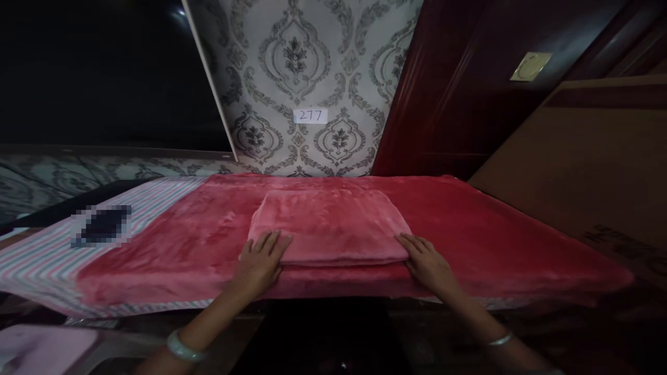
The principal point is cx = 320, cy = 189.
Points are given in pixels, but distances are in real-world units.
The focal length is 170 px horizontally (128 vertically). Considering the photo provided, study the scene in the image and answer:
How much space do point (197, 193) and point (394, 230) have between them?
690 mm

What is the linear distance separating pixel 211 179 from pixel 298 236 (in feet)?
1.92

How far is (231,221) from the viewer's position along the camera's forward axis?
1.603ft

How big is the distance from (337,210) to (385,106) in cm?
54.1

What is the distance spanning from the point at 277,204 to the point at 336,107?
50.7 centimetres

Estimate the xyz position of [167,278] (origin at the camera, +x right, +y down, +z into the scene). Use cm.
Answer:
(-32.5, 25.0, 35.5)

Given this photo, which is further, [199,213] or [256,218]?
[199,213]

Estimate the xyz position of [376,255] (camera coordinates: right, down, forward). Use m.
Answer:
(0.119, 0.191, 0.362)

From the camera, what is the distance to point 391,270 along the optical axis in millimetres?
367

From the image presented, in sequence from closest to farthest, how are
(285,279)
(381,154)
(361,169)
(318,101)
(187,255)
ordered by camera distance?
(285,279), (187,255), (318,101), (381,154), (361,169)

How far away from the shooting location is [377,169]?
0.80 m

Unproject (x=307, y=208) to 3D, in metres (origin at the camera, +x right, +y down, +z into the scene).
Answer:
(-0.040, 0.080, 0.481)

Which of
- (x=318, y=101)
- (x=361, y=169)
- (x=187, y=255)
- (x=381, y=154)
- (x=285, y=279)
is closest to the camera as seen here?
(x=285, y=279)

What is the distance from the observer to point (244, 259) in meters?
0.34

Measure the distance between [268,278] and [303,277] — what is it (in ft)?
0.26

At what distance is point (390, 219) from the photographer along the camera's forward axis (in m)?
0.46

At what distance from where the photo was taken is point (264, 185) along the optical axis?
0.70 meters

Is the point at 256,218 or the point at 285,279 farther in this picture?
the point at 256,218

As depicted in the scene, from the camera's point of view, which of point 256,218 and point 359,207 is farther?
point 359,207

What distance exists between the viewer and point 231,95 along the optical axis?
58.2 centimetres

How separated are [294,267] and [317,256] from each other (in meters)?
0.06

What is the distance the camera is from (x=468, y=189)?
72.6 cm

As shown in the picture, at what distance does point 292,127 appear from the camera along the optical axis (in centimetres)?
66.3
